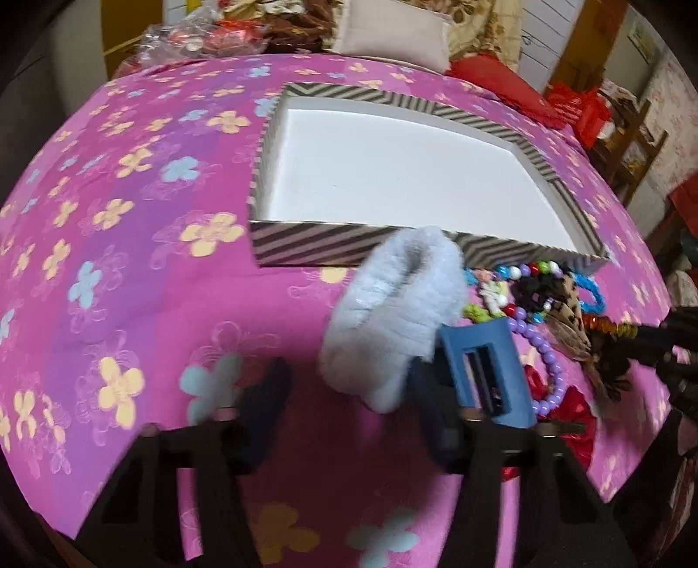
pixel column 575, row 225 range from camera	22.1 cm.
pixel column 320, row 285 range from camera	15.2 cm.
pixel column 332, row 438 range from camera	11.3 cm.
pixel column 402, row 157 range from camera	22.8 cm.
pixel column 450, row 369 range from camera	10.8 cm.
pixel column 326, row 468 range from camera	10.6 cm.
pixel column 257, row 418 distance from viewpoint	7.6 cm.
